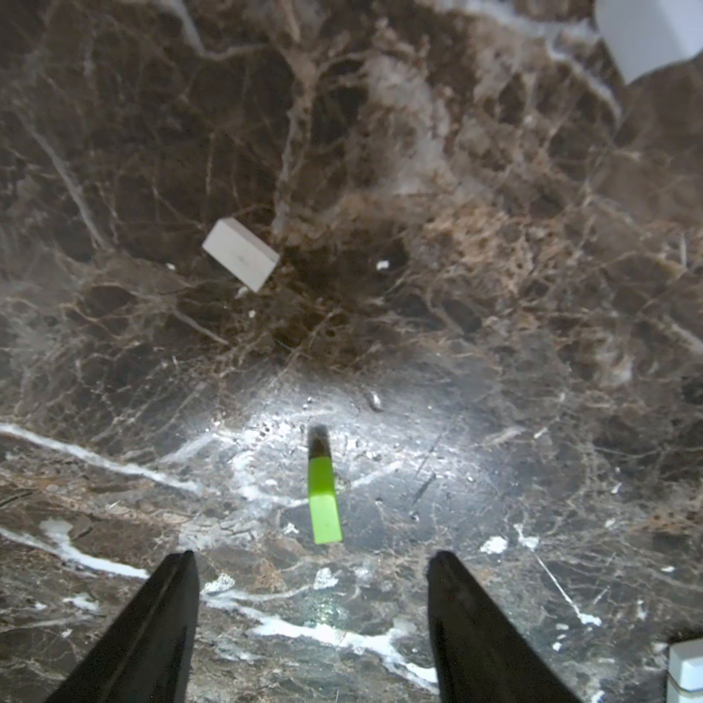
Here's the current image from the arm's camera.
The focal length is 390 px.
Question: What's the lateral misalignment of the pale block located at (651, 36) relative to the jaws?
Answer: Right by 0.072 m

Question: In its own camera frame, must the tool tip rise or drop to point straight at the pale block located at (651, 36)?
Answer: Up

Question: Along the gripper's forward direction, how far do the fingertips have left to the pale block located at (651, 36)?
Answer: About 0.039 m

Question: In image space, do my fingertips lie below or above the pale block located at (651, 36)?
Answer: Below

